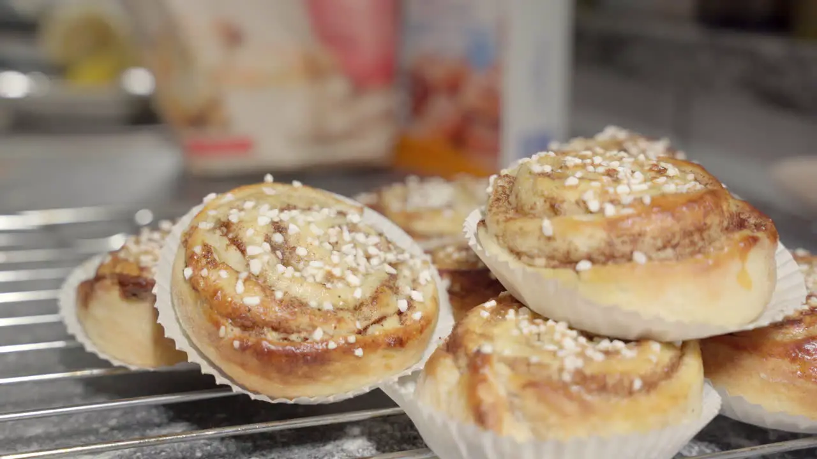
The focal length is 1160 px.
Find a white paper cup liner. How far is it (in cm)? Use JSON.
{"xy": [623, 318], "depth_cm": 31.0}
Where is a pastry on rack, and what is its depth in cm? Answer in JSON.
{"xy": [634, 233], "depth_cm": 31.1}
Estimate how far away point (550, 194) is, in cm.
32.8
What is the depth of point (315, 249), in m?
0.35
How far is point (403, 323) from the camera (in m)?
0.34
